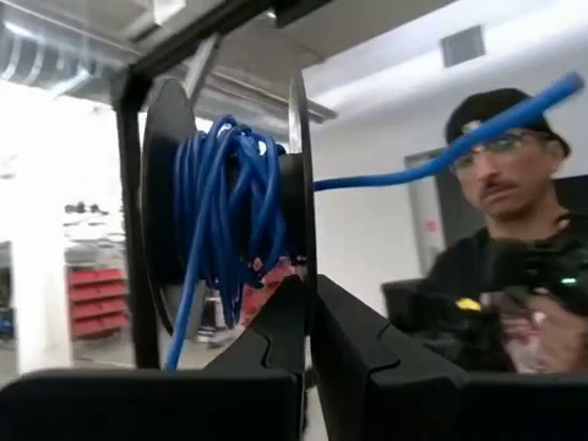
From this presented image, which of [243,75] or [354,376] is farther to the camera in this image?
[243,75]

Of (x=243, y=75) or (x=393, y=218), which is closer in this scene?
(x=243, y=75)

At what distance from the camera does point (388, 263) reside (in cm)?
350.7

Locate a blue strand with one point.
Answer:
(448, 152)

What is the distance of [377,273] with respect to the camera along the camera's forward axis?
3.57 metres

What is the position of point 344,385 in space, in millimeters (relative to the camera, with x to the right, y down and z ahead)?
(9, 30, 73)

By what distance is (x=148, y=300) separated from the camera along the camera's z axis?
61.4 cm

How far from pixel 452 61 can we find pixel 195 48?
3056 millimetres

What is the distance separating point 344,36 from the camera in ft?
11.05

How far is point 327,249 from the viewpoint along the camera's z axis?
3792 mm

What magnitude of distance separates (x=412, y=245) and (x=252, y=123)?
5.860ft

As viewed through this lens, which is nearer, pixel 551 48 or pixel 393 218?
pixel 551 48

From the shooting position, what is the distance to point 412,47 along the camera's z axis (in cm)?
326.5

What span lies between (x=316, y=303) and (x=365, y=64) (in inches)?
145.68

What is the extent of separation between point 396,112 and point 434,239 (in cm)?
110.4

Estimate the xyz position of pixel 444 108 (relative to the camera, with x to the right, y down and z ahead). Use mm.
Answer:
(1165, -875, 3181)

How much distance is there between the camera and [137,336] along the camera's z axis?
23.66 inches

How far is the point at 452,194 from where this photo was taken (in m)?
3.27
